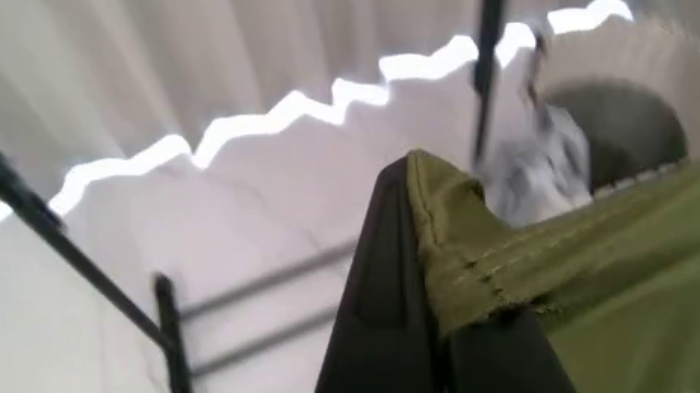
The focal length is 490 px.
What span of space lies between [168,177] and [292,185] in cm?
36.2

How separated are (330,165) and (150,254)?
0.52 m

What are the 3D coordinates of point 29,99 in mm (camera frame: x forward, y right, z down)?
(1209, -776, -238)

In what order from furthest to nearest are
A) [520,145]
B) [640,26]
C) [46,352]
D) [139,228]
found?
[139,228], [46,352], [640,26], [520,145]

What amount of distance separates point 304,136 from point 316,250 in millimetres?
399

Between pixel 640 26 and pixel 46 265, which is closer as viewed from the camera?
pixel 640 26

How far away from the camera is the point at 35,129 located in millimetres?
1260

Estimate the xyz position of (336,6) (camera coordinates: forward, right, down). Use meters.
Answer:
(1.309, -0.034, -0.514)

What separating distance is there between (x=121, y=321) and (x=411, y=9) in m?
1.12

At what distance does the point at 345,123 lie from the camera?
1.47 m

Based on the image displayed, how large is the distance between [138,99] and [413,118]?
0.76 metres

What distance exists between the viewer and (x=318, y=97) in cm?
147.6

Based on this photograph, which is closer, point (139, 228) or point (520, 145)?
point (520, 145)

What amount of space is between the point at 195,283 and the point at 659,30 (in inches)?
45.37

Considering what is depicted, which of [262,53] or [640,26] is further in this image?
[262,53]

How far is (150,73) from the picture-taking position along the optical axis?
1.25m

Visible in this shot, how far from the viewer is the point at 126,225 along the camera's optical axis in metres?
1.30

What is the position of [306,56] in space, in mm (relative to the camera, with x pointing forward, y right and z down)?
(1371, -119, -394)

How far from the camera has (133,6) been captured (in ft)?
3.73

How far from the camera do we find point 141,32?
3.862 feet

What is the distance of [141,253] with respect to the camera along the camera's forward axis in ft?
4.09

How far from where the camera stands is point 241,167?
139.5 centimetres

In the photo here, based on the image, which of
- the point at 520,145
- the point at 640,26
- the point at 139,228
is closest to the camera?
the point at 520,145
